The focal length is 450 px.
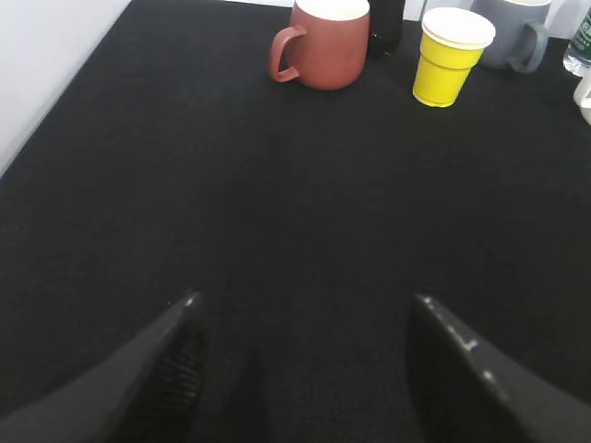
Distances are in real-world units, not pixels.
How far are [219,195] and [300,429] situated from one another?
0.192 m

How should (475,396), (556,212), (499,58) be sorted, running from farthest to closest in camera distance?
(499,58), (556,212), (475,396)

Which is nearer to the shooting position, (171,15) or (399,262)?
(399,262)

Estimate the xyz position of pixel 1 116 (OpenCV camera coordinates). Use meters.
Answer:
(-0.270, -0.083, 0.421)

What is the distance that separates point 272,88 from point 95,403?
0.450 m

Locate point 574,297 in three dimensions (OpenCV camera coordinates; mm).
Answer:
(205, 67, 337)

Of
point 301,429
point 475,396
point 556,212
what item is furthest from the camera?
point 556,212

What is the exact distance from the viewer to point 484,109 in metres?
0.493

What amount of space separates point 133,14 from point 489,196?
0.471 m

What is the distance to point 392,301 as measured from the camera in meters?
0.324

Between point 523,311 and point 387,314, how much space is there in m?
0.099

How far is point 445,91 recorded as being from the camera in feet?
1.577

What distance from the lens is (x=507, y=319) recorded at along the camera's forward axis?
32.1 cm

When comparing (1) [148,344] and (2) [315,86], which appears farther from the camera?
(2) [315,86]

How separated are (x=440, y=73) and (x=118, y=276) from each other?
1.187ft

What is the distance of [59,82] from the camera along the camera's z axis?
0.489m

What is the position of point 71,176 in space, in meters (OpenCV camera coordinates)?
(-0.187, -0.025, 0.382)

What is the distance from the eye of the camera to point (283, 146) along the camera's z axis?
1.401 ft

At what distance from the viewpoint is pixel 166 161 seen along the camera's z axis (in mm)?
403

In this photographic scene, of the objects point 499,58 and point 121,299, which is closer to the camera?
point 121,299

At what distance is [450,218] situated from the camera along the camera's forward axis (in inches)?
14.98

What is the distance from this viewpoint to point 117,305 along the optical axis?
1.006ft

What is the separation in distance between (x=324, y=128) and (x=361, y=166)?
0.061m
